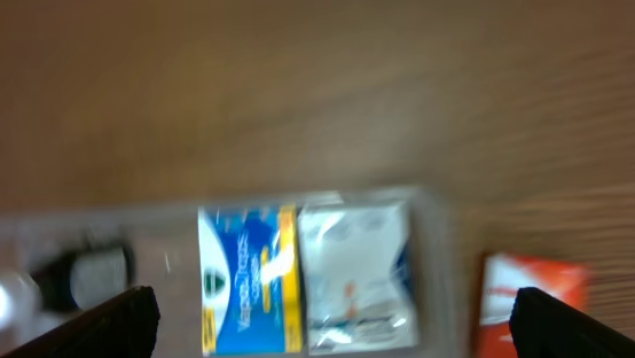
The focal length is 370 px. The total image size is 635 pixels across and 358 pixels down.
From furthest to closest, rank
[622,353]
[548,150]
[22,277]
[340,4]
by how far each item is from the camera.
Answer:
[340,4] → [548,150] → [22,277] → [622,353]

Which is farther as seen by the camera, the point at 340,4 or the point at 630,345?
the point at 340,4

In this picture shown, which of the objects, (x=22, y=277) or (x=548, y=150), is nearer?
(x=22, y=277)

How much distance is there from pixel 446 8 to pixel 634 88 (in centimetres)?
17.2

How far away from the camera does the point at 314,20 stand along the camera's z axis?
33.8 centimetres

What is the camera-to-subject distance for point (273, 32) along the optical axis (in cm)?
34.3

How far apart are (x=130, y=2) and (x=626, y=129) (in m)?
0.465

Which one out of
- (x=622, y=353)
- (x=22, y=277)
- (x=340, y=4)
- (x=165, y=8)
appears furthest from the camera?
(x=165, y=8)

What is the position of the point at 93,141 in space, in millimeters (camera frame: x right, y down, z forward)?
(-215, -36, 361)

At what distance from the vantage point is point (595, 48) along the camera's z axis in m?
0.306

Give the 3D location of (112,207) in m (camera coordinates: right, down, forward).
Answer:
(-0.193, 0.026, 0.356)

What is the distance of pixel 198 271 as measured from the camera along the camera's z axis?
1.124 ft

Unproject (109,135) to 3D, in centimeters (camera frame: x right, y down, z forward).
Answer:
(-19.9, -4.1, 35.9)

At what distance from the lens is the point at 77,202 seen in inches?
14.19

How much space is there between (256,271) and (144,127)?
176mm

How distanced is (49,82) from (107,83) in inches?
2.40

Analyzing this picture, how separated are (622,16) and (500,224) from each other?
206 millimetres

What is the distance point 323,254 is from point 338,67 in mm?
166

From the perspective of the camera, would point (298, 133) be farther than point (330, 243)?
Yes

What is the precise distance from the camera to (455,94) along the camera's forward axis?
32.0 centimetres

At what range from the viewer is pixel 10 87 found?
37.5 centimetres

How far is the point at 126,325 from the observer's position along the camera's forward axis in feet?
0.278

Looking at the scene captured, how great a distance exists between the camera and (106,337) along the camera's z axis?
0.255 feet
